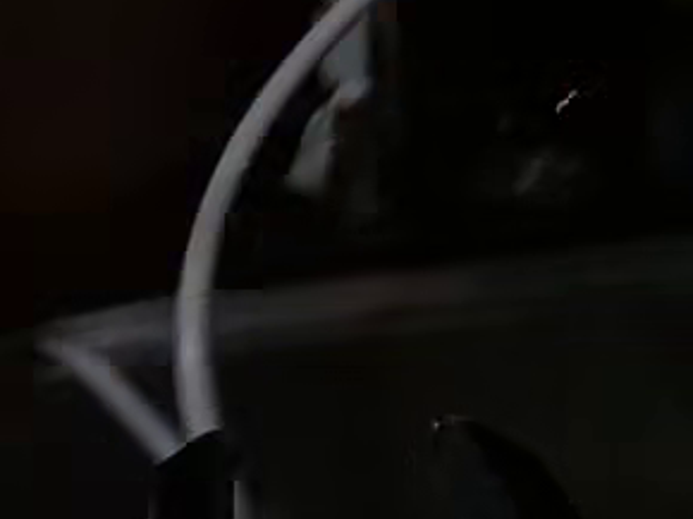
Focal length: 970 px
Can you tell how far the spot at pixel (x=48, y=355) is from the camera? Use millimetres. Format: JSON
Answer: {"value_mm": 452}
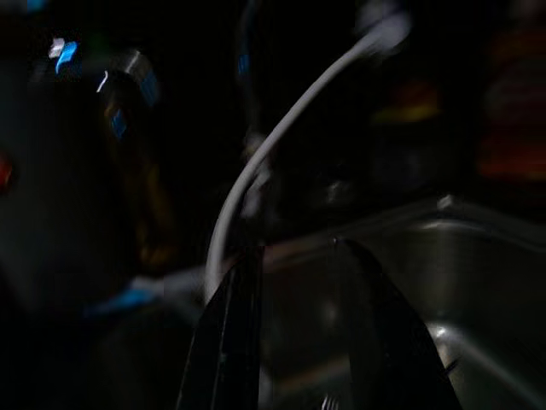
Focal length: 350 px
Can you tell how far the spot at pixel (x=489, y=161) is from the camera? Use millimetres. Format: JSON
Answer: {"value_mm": 510}
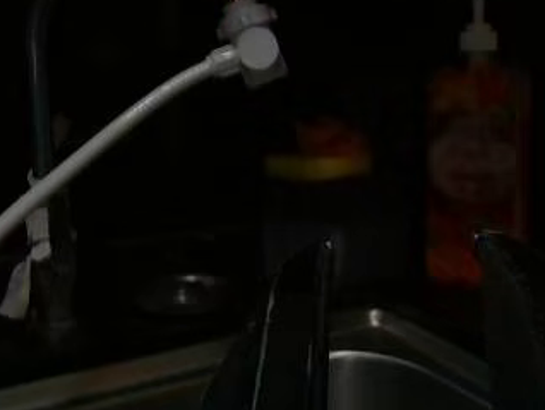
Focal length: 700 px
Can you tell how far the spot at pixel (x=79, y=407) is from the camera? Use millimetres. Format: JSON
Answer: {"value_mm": 533}
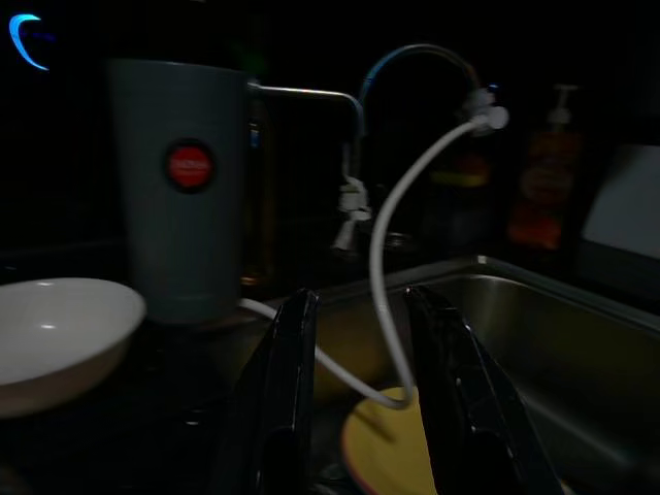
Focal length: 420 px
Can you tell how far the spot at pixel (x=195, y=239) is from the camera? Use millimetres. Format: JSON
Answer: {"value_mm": 399}
